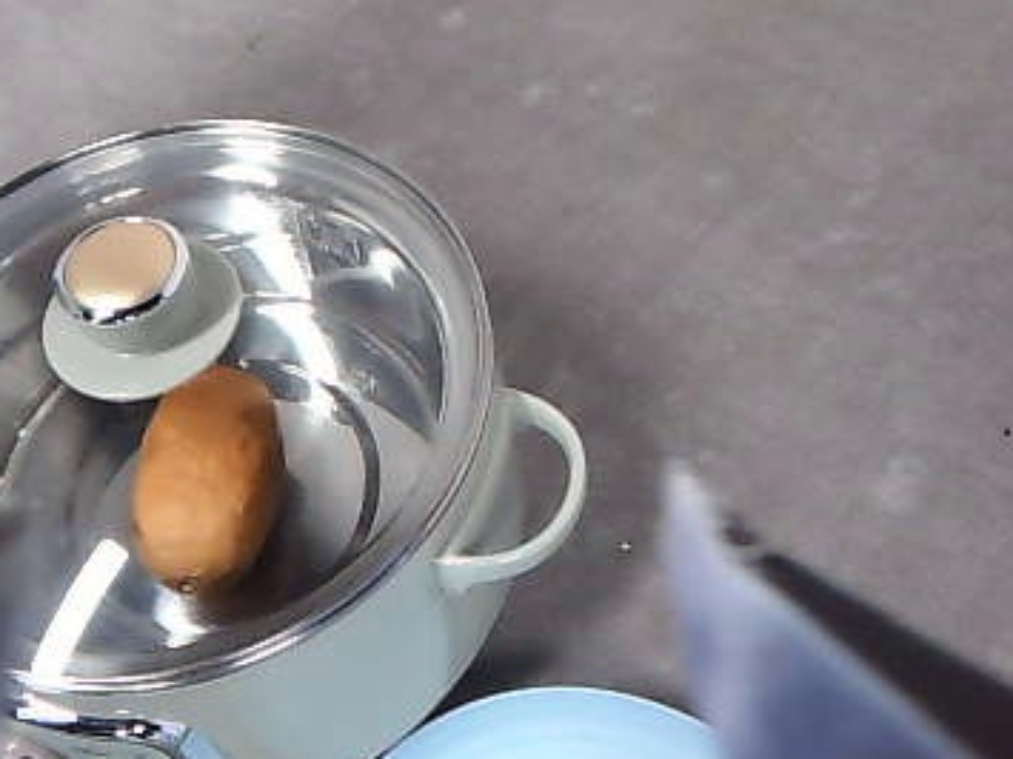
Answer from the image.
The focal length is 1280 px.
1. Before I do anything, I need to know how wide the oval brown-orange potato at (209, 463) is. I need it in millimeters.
A grasp on the oval brown-orange potato at (209, 463) requires a jaw opening of about 55 millimeters.
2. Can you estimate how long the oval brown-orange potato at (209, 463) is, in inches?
The longest side of the oval brown-orange potato at (209, 463) is approximately 3.4 inches.
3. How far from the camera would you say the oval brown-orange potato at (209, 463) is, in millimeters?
The distance between the lens and the oval brown-orange potato at (209, 463) is 472 millimeters.
